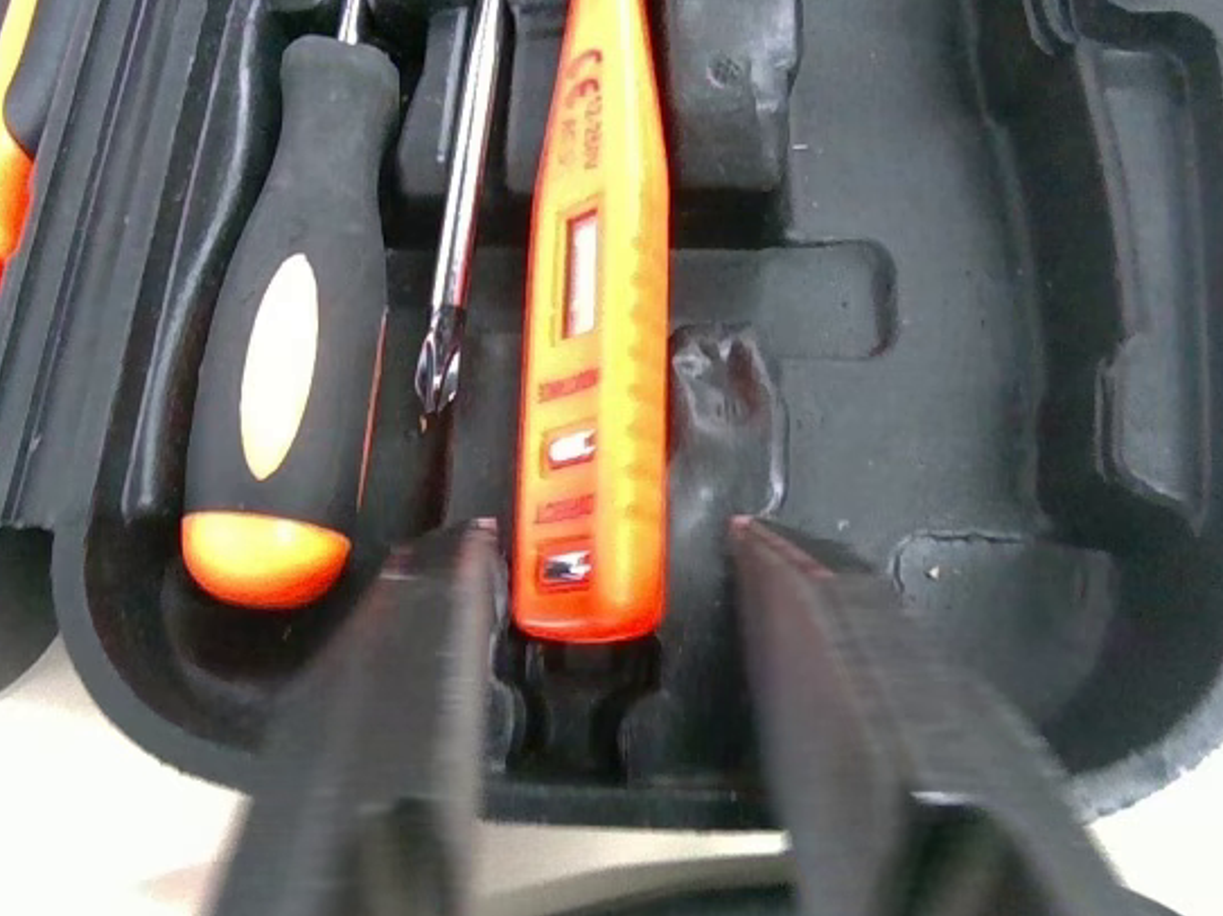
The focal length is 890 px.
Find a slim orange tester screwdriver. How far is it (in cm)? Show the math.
Location: (590, 298)
Edge pixels: (529, 298), (666, 303)
Apparent size = √((666 − 529)² + (303 − 298)²) = 137 px
Real size ≈ 1.8 cm
Depth = focal length × real size ÷ apparent size = 890 × 1.8 ÷ 137 = 11.7 cm
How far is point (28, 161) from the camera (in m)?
0.125
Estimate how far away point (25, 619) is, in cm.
11.8
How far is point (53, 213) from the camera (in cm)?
11.8
